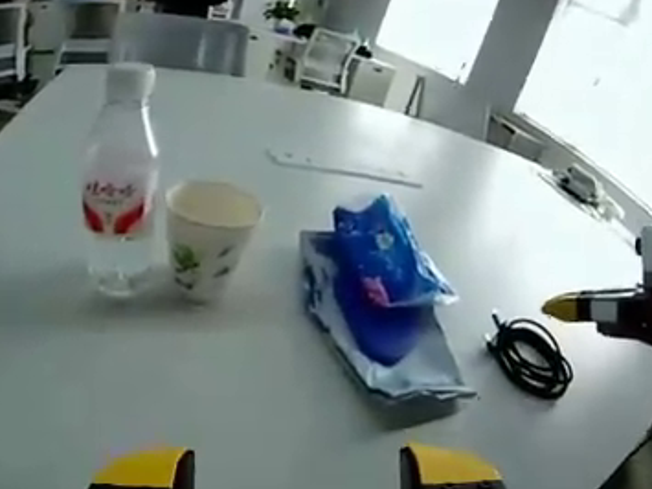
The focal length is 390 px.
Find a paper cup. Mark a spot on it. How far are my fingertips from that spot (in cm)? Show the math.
Where the fingertips would meet: pixel (290, 432), depth ≈ 12.4 cm
Paper cup: pixel (210, 236), depth ≈ 26.3 cm
Ahead = object depth - fingertip depth = 26.3 - 12.4 = 13.9 cm
Right of the fingertips ≈ -5.8 cm
Down from the fingertips ≈ -8.2 cm
Distance = √(ahead² + right² + down²) = √(13.9² + (-5.8)² + (-8.2)²) = 17.1 cm
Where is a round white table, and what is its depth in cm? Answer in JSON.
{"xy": [11, 396], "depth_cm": 19.3}
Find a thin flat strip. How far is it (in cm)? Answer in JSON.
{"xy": [342, 164], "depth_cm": 63.8}
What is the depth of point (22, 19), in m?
1.538
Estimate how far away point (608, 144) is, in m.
1.877
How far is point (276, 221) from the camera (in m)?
0.438
